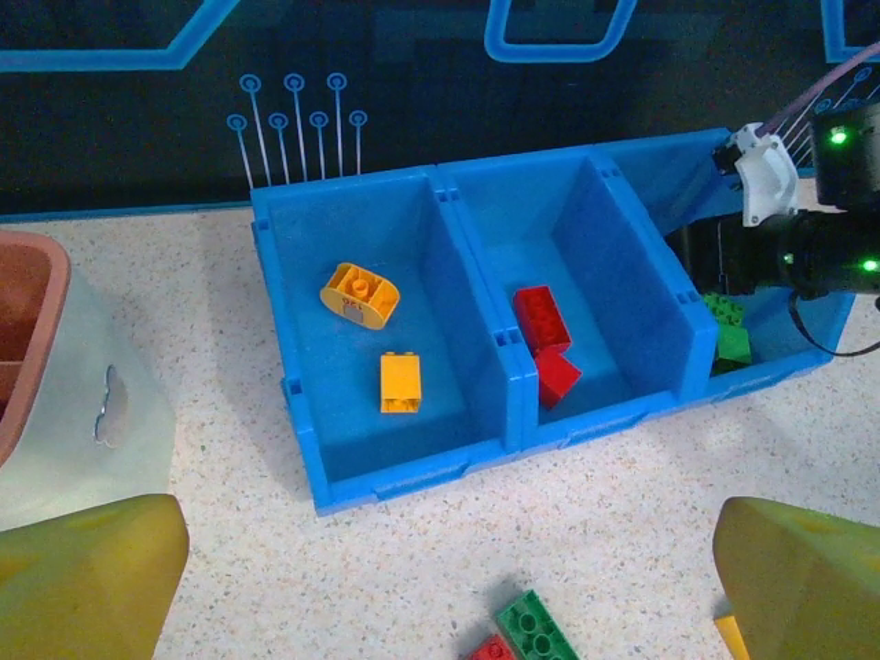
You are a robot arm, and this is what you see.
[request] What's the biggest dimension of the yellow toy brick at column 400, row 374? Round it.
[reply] Roughly 5 cm.
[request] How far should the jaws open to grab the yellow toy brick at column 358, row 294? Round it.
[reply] Roughly 6 cm.
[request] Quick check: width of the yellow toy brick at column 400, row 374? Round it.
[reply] Roughly 3 cm.
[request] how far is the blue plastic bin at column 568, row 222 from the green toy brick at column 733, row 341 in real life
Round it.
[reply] Roughly 19 cm.
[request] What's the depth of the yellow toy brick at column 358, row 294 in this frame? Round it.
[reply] Roughly 46 cm.
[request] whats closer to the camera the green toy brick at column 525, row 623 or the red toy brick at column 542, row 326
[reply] The green toy brick.
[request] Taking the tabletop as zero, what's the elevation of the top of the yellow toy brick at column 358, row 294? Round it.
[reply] Roughly 5 cm.
